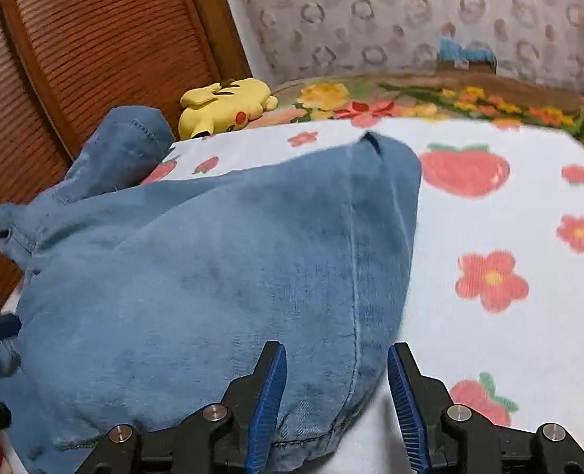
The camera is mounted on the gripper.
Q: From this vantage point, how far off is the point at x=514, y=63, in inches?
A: Close to 53.2 in.
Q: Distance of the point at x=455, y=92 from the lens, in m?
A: It's 1.026 m away.
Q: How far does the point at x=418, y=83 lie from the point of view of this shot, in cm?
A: 114.7 cm.
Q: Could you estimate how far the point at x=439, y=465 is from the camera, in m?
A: Its depth is about 0.059 m.
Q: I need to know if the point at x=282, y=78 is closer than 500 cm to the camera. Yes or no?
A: Yes.
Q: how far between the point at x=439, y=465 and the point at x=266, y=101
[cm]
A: Around 126.4 cm.
